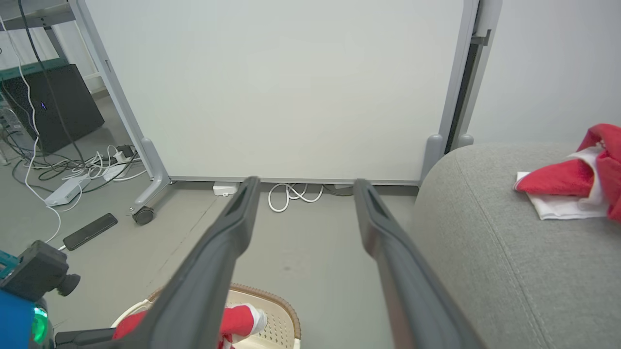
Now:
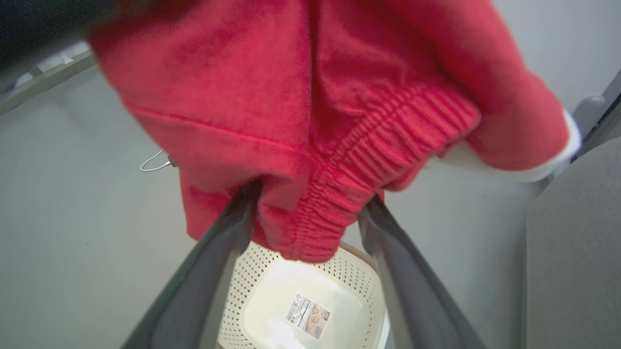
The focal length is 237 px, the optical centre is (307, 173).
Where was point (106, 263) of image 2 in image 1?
out of view
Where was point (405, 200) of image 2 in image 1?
[333, 241]
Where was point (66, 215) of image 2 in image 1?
out of view
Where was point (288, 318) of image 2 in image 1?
out of view
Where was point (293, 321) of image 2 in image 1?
out of view
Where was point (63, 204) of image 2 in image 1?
out of view
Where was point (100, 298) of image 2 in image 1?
out of view
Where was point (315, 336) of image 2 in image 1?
out of view
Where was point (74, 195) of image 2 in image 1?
out of view
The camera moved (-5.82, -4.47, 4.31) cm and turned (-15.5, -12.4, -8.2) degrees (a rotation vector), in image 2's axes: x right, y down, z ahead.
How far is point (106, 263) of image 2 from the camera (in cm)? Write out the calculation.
Match in image 1: out of view, so can't triangulate
Estimated depth ≈ 47.2 cm
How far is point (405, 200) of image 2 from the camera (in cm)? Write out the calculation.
Match in image 1: (333, 241)
Lens distortion: small
Corrected for the turn = (333, 241) rotated by (15.5, 12.4, 8.2) degrees = (379, 183)
Parallax in x = 379 - 405 = -26 px
Pixels from centre = 379 - 307 = 72 px
Depth = (focal length * move right - pixels from centre * move ahead) / parallax = (237 * (-5.82) - 72 * 4.31) / (-26) = (-1379.34 - 310.32) / (-26) = -1689.66 / (-26) = 65.0 cm
